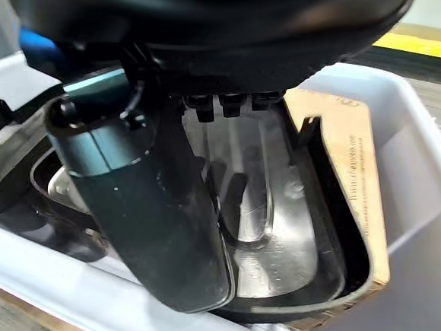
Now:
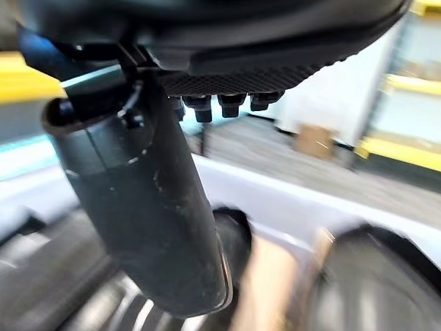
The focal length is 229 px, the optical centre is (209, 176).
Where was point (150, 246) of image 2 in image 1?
on the gripper
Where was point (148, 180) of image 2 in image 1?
on the gripper
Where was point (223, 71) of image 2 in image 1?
on the gripper
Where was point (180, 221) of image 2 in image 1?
on the gripper
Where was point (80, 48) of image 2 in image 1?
on the gripper
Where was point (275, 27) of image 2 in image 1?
on the gripper
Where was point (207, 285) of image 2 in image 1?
on the gripper
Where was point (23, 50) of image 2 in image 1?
on the gripper
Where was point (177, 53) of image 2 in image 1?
on the gripper
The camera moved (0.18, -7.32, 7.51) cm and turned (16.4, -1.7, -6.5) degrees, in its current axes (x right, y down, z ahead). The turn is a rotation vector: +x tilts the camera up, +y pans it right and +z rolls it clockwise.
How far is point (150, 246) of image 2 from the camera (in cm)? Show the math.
Match in image 1: it moves with the camera, so can't triangulate
Depth by eye ~ 7.3 cm
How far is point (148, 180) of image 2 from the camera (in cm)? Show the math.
Match in image 1: it moves with the camera, so can't triangulate
Depth by eye ~ 6.3 cm
